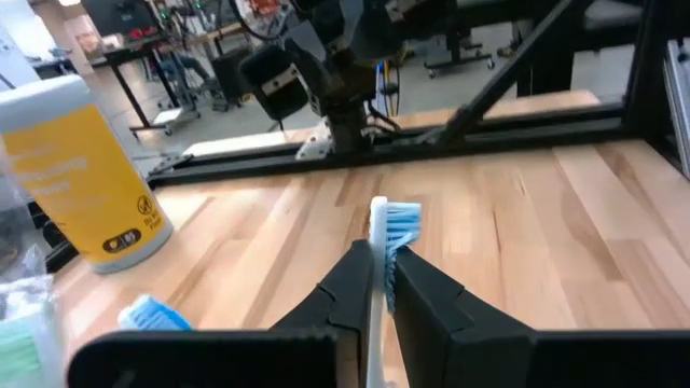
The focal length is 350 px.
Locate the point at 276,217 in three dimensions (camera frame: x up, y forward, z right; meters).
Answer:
(-0.026, 0.449, -0.092)

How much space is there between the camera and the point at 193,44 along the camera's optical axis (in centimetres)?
433.0

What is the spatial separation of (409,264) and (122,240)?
0.43m

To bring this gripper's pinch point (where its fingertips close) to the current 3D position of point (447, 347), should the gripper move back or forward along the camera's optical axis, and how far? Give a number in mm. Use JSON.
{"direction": "back", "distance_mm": 51}

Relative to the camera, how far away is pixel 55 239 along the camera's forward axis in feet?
1.65

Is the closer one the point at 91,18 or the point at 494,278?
the point at 494,278

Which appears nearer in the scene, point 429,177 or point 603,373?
point 603,373

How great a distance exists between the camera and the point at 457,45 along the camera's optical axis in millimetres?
3519

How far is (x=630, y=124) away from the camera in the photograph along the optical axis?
0.40 meters

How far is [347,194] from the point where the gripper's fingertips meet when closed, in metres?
0.35

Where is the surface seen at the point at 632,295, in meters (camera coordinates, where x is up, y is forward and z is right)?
(-0.071, 0.250, 0.205)

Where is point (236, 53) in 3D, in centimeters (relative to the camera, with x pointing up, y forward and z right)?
(174.9, 422.6, -135.7)

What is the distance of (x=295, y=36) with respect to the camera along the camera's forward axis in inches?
10.99

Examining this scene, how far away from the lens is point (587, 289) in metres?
0.26

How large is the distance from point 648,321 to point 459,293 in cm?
24.8

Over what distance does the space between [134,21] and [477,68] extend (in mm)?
3453

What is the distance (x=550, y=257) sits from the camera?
29.5cm

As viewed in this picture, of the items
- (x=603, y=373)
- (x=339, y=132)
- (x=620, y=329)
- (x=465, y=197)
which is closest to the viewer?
(x=603, y=373)

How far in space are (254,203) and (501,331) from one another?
46.2 cm

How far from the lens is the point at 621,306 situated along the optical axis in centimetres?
24.5

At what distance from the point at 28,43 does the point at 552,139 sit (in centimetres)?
543.9

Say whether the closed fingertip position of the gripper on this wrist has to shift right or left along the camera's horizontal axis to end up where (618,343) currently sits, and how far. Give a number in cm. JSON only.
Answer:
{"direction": "right", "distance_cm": 1.7}

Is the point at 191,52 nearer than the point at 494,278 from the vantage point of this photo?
No

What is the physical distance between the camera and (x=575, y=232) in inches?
12.28

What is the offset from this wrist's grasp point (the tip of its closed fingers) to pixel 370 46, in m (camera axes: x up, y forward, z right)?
(0.130, 0.148, 0.006)

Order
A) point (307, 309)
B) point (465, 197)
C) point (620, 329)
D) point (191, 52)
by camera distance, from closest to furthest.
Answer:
1. point (307, 309)
2. point (620, 329)
3. point (465, 197)
4. point (191, 52)

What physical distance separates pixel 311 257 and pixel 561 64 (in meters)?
0.67
